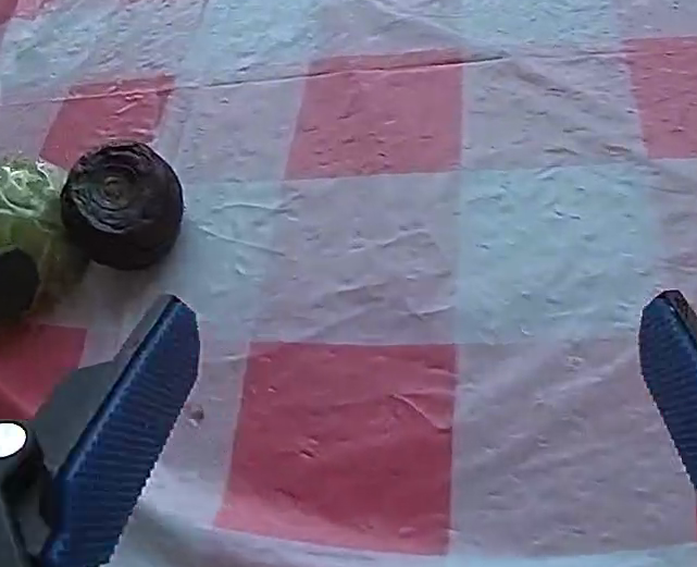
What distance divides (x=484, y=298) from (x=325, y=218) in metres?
0.055

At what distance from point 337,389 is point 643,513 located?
8.2 cm

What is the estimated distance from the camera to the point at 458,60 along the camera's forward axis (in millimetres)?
222

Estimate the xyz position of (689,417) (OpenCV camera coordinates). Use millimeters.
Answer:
(50, 23, 92)

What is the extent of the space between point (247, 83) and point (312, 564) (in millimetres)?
171

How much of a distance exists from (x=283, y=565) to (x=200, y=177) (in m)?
0.130

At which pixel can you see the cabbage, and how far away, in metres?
(11,216), 0.196 metres

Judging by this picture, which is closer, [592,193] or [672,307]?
[672,307]

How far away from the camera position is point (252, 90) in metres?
0.239

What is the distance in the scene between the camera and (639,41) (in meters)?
0.207

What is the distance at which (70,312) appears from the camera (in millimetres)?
208

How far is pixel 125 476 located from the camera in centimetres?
9.0

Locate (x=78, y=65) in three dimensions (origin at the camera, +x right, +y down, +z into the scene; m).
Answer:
(-0.125, -0.092, 0.276)

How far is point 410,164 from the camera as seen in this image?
20.4 cm

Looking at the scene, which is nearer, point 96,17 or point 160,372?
point 160,372

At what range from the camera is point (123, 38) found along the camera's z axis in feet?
0.913

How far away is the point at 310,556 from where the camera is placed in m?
0.152

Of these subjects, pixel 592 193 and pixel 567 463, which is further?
pixel 592 193
